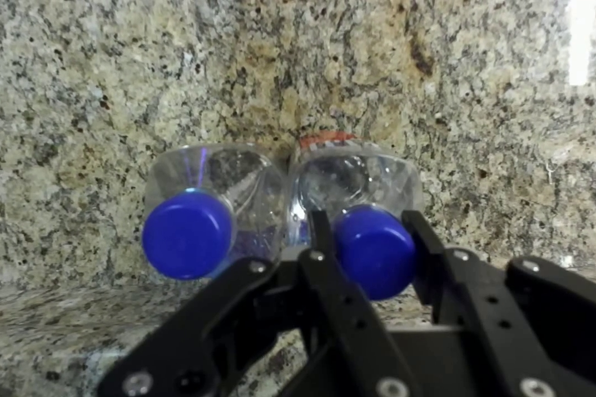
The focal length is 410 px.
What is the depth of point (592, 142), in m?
0.314
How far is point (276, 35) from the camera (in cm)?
30.1
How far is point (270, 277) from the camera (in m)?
0.120
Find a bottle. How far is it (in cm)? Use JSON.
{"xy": [196, 199], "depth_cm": 14.6}
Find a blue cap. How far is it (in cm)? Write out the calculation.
Pixel: (187, 234)
Edge pixels: (180, 279), (192, 191)
Apparent size = √((192 - 180)² + (279 - 191)²) = 89 px
Actual size ≈ 3.2 cm
Depth = focal length · actual size / apparent size = 410 · 3.2 / 89 = 14.7 cm
